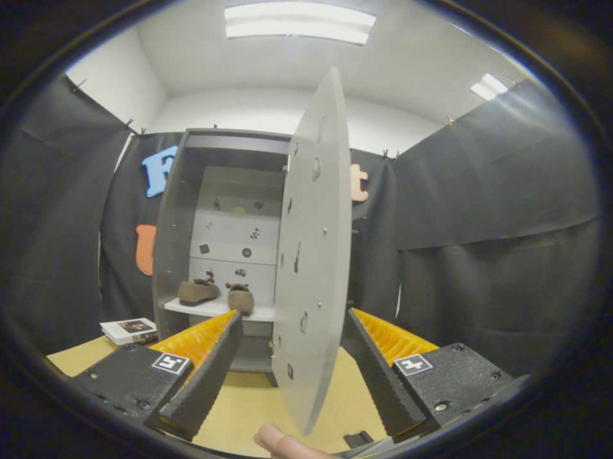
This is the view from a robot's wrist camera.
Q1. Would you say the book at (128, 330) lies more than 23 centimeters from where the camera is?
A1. Yes.

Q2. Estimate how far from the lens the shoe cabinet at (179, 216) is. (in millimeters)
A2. 613 millimeters.

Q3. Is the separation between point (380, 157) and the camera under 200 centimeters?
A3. Yes.

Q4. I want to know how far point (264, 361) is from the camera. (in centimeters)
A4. 58.3 centimeters.

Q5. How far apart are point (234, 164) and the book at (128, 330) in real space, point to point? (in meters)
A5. 0.898 meters.

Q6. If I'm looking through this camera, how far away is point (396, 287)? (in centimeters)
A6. 120.5 centimeters.

